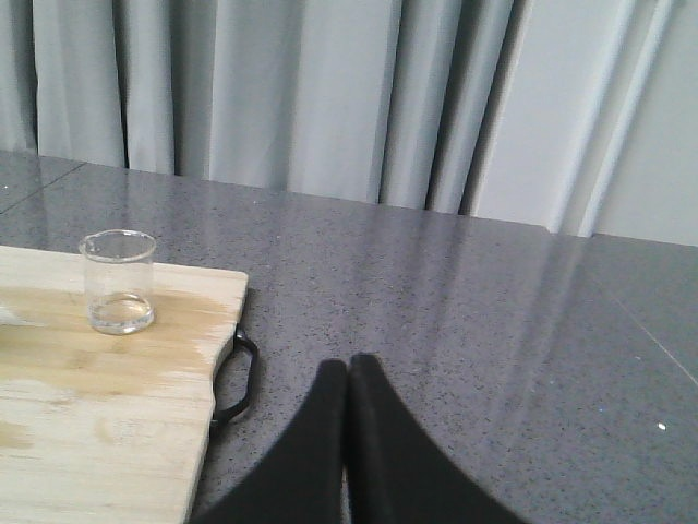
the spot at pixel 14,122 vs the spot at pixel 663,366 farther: The spot at pixel 14,122.
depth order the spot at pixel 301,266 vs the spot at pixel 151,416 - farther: The spot at pixel 301,266.
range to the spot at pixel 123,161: 761 mm.
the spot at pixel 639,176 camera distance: 767 mm.
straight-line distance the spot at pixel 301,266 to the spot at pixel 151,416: 266 mm.
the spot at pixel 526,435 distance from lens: 368 mm.
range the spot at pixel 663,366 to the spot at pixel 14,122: 821 mm.
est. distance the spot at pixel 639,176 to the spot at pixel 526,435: 545 mm.
